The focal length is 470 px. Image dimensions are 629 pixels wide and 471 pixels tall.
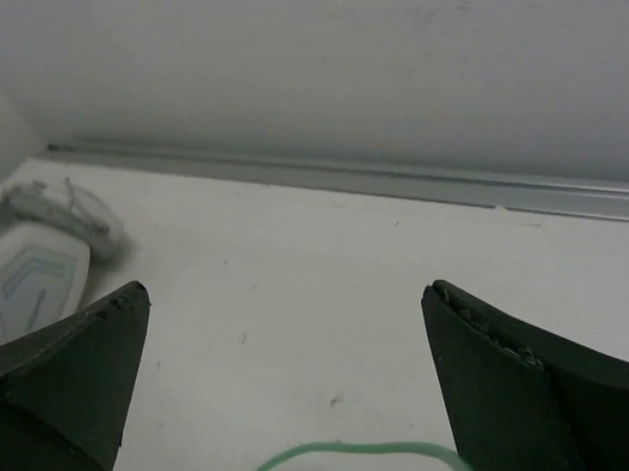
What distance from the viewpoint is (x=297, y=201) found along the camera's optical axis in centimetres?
44.3

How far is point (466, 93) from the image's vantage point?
397mm

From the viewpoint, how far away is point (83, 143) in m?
0.683

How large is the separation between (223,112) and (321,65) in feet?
0.482

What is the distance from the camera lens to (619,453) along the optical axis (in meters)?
0.065

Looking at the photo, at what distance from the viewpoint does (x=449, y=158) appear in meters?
0.450

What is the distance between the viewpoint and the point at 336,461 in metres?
0.285

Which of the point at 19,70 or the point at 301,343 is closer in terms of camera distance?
the point at 301,343

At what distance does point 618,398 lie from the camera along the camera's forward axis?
6.5 cm

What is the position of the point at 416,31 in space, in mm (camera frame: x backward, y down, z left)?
(-375, -163, -81)

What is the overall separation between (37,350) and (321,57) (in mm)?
389

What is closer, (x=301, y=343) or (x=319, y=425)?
(x=319, y=425)

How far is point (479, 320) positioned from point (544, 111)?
32.8 centimetres

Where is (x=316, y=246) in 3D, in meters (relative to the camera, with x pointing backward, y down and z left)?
(-0.400, 0.009, -0.002)

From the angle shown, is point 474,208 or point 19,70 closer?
point 474,208

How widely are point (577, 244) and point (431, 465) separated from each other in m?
0.184

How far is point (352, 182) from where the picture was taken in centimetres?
46.5

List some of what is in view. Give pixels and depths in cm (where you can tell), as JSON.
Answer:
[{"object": "rail", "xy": [384, 180], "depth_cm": 45.8}, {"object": "cable", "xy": [358, 451]}]
